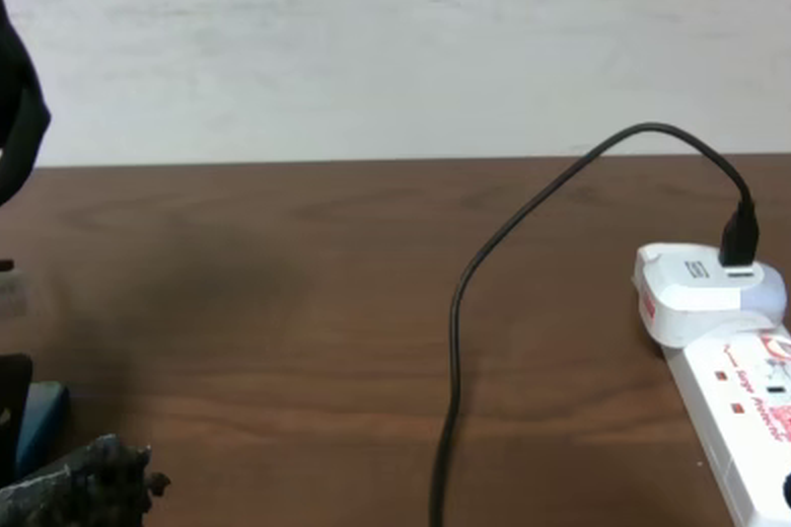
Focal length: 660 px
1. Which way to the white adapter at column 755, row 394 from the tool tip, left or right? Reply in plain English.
With respect to the fingers, the white adapter at column 755, row 394 is located on the right.
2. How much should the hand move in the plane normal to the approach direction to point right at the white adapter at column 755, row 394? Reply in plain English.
The in-plane displacement from the gripper axis to the white adapter at column 755, row 394 amounts to 13.6 cm to the right and 11.0 cm down.
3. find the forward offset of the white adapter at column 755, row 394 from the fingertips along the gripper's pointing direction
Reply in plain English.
Ignoring sideways offset, the white adapter at column 755, row 394 is ahead of the fingertips along the approach axis by 17.5 cm.
